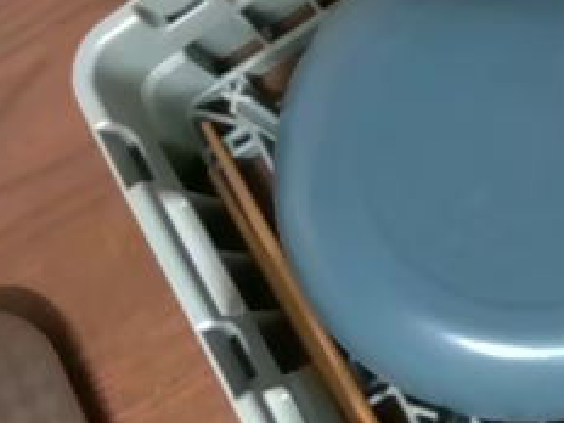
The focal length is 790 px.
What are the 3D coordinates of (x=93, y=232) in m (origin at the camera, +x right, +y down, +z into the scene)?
(-0.102, 0.011, 0.442)

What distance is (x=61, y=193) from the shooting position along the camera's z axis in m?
0.451

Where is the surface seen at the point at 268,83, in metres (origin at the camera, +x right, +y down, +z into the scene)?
(-0.006, -0.067, 0.416)

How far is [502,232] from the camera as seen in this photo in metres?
0.266

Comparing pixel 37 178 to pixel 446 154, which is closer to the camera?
pixel 446 154

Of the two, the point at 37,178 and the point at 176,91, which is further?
the point at 37,178

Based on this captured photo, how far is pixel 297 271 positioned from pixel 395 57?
3.52 inches

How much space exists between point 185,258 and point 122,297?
12.3 cm

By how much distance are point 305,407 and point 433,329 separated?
0.285 feet

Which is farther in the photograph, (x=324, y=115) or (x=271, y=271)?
(x=271, y=271)

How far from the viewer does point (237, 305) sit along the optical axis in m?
0.344

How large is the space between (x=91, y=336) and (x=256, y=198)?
0.123 metres

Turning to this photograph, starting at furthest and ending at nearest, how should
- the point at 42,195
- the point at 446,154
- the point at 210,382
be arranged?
1. the point at 42,195
2. the point at 210,382
3. the point at 446,154

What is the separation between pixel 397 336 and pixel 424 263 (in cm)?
3.0

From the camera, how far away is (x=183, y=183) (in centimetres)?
38.5

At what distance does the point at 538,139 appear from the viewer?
265mm

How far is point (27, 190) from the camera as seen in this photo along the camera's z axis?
458 mm

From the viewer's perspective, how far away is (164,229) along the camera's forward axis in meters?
0.322

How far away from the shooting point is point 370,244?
0.920 ft

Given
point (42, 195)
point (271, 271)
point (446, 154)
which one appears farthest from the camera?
point (42, 195)

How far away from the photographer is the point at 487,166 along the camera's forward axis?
0.884 ft

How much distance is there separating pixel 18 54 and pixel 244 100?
0.565ft

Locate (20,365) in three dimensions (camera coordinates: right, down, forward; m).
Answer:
(-0.141, 0.084, 0.442)
